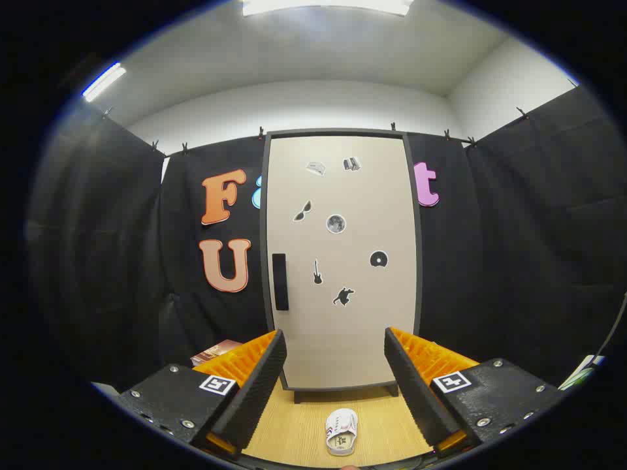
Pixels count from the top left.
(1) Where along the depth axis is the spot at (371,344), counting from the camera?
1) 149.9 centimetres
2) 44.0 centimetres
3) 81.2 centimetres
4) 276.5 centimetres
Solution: 2) 44.0 centimetres
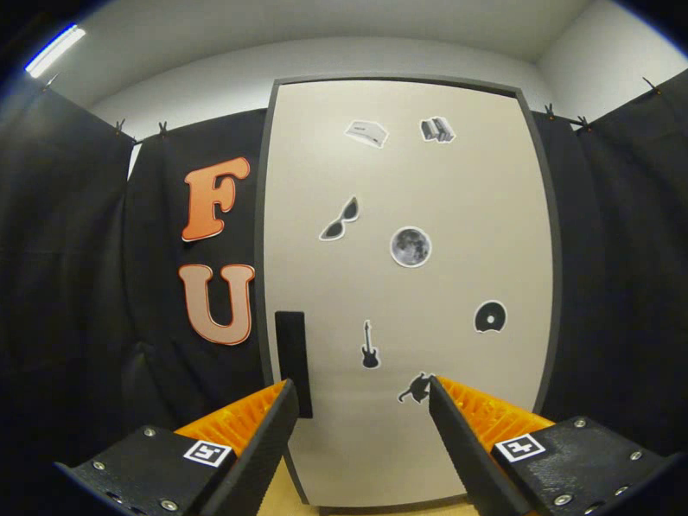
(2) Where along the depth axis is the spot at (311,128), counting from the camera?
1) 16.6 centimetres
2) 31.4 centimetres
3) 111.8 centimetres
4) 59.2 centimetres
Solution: 2) 31.4 centimetres
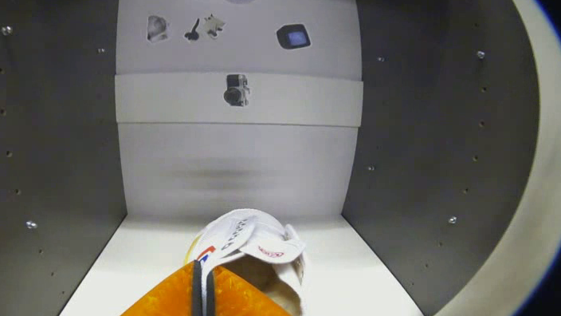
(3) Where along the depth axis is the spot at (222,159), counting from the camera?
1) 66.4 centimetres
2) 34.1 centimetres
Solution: 2) 34.1 centimetres
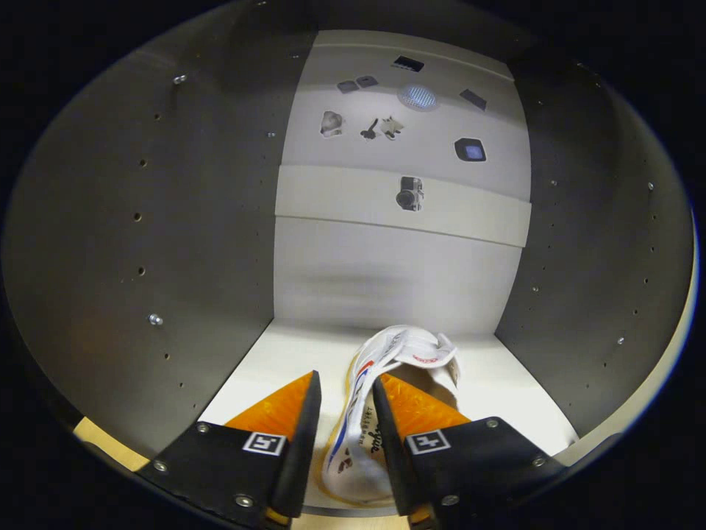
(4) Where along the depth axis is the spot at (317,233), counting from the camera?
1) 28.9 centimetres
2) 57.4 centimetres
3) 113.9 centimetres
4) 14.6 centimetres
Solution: 1) 28.9 centimetres
